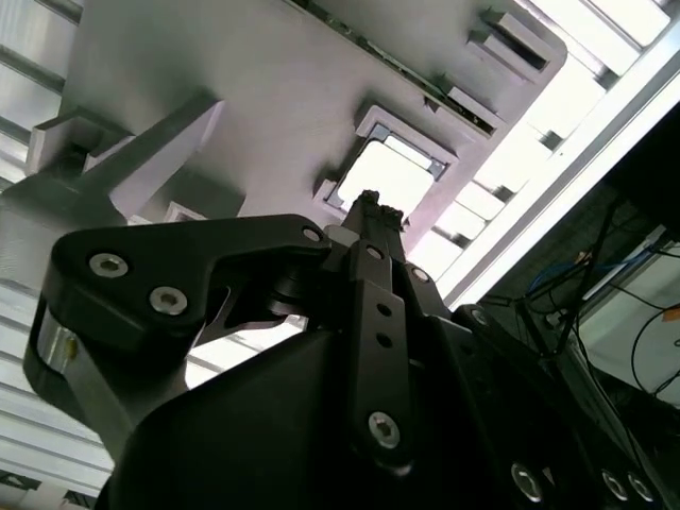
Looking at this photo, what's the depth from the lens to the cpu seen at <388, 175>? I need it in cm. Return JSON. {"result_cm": 23}
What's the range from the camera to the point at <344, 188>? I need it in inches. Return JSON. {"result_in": 9}
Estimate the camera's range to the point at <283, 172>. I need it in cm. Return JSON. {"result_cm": 25}
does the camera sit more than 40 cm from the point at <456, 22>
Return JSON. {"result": false}
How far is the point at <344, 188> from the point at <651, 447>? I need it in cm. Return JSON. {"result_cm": 198}
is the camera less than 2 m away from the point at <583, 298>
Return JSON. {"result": true}
